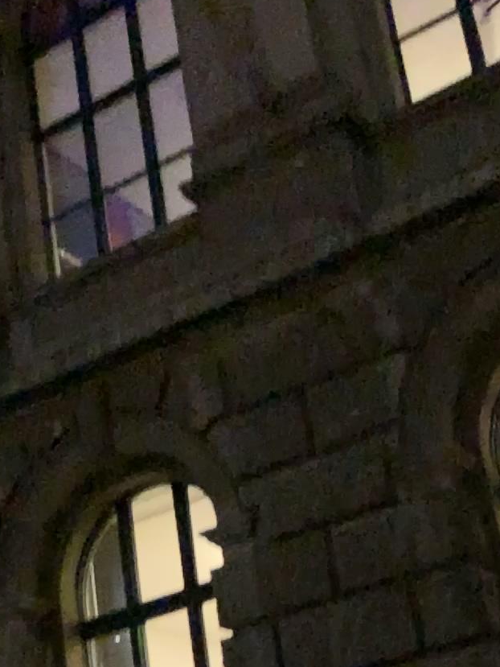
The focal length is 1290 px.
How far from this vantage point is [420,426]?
0.94m

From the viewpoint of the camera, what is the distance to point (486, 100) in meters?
0.84

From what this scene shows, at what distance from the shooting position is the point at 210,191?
2.88ft

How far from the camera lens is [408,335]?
897 mm

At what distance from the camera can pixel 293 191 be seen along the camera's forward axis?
0.87 m

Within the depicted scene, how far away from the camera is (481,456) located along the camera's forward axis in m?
0.88

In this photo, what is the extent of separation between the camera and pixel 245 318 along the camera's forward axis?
36.5 inches
